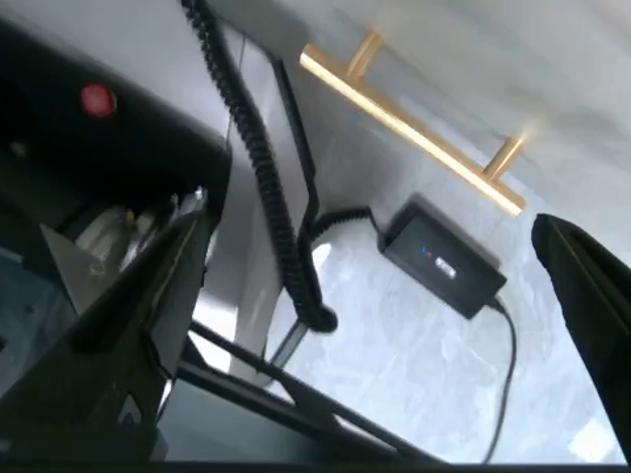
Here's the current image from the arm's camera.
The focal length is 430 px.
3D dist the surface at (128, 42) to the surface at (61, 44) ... 6.7 cm.
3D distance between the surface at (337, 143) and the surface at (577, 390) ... 74.0 cm.
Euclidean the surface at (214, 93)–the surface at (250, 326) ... 27.4 cm.
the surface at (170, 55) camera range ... 40.2 cm.
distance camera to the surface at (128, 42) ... 40.2 cm.
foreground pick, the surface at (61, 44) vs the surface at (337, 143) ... The surface at (61, 44).
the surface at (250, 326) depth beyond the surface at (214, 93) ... 11.9 cm.
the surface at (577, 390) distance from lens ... 87.9 cm.
